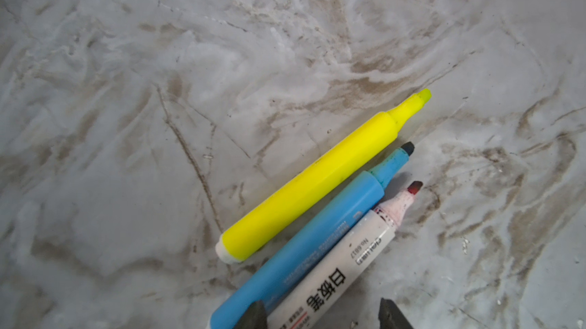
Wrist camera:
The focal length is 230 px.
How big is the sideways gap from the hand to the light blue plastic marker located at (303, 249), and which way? Left by 1.0 cm
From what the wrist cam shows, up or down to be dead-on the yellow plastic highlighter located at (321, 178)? Up
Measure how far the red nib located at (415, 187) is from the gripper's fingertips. About 6.7 cm
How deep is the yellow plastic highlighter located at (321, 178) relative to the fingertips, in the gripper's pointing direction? About 3.4 cm
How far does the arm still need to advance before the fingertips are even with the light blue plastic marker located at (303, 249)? About 1.6 cm
